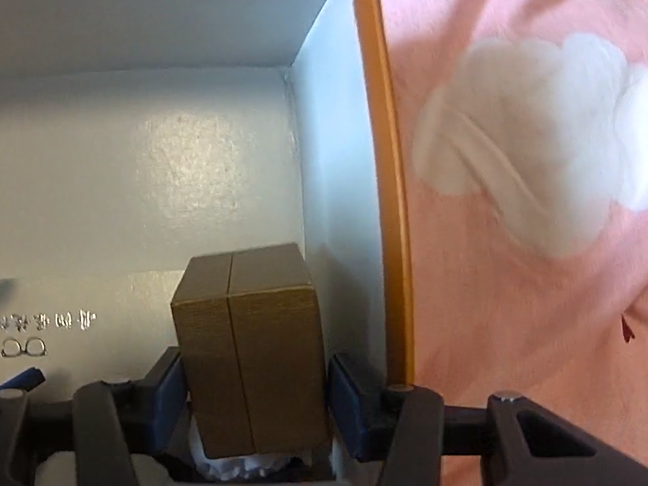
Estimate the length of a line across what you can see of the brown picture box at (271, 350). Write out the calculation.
Physical size ≈ 3.9 cm
Opposite edges: (184, 363), (323, 343)
Apparent size = √((323 - 184)² + (363 - 343)²) = 140 px
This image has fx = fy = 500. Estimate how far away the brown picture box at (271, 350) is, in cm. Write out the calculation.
Depth = focal length · physical size / apparent size = 500 · 3.9 / 140 = 13.9 cm
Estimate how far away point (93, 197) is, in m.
0.223
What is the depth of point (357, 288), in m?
0.164
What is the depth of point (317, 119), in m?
0.203
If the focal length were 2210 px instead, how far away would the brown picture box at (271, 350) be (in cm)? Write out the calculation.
Depth = focal length · physical size / apparent size = 2210 · 3.9 / 140 = 61.6 cm
